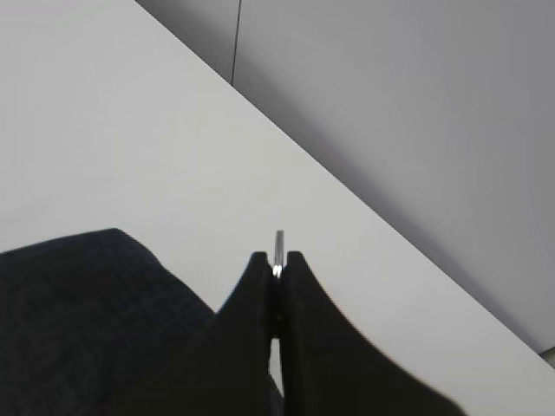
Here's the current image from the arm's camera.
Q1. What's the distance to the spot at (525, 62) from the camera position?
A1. 0.292 metres.

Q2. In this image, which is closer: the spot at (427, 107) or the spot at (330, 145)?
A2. The spot at (427, 107).

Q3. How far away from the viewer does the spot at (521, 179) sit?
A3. 0.339 metres.

